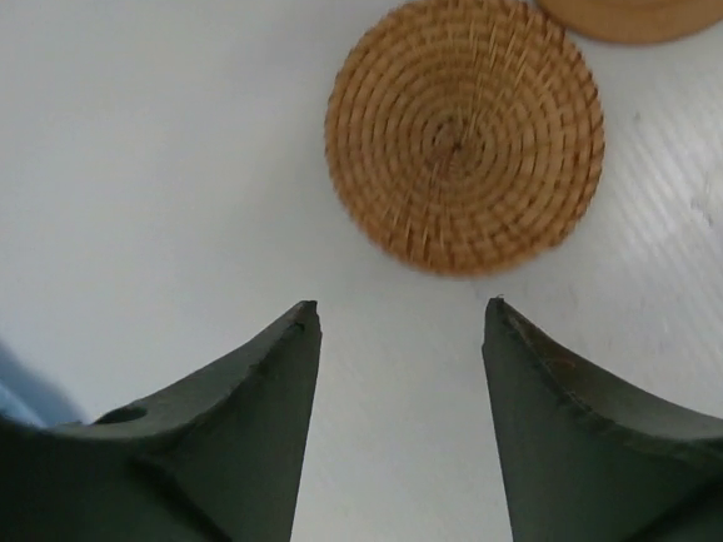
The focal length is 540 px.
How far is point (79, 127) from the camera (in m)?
0.26
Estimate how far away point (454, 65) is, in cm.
20.0
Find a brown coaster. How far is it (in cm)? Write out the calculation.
Position in the image: (465, 119)
Edges: (417, 0), (510, 266)
Apparent size = √((510 − 417)² + (266 − 0)²) = 282 px
True size ≈ 10.5 cm
Distance = focal length × true size / apparent size = 540 × 10.5 / 282 = 20.1 cm
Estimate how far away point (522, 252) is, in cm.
20.7
